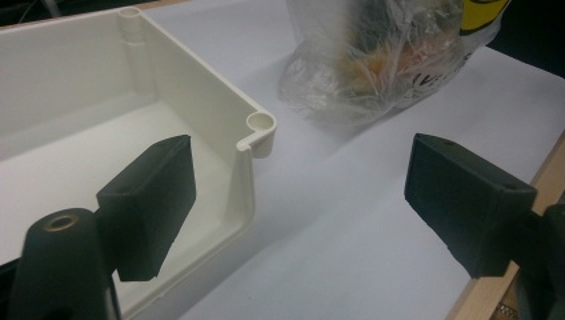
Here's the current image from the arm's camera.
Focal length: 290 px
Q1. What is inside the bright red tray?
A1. The tray is off-white, not red, and the part in view looks empty.

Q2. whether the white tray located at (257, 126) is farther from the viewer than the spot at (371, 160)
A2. No

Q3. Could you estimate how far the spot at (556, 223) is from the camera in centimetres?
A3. About 6.2 cm

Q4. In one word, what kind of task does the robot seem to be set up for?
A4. Picking

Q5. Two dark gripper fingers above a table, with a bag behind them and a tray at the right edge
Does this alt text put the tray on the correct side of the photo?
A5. No

